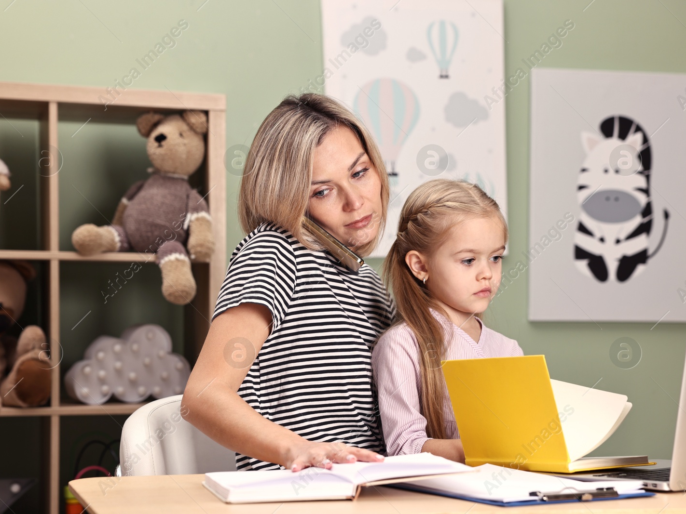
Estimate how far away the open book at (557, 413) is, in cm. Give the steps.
Endpoints: (455, 420), (628, 409)
Real size ≈ 27.8 cm
Size in pixels = √((628 - 455)² + (420 - 409)²) = 173 px
Focal length ≈ 1840 px
Distance from the camera = focal length × real size / size in pixels = 1840 × 27.8 / 173 = 295.7 cm
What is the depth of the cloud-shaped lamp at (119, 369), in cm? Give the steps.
Endpoints: (65, 386), (188, 362)
Real size ≈ 29.0 cm
Size in pixels = √((188 - 65)² + (386 - 362)²) = 125 px
Distance from the camera = focal length × real size / size in pixels = 1840 × 29.0 / 125 = 426.9 cm
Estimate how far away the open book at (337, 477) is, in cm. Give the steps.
Endpoints: (213, 492), (471, 468)
Real size ≈ 35.2 cm
Size in pixels = √((471 - 213)² + (492 - 468)²) = 259 px
Distance from the camera = focal length × real size / size in pixels = 1840 × 35.2 / 259 = 250.1 cm
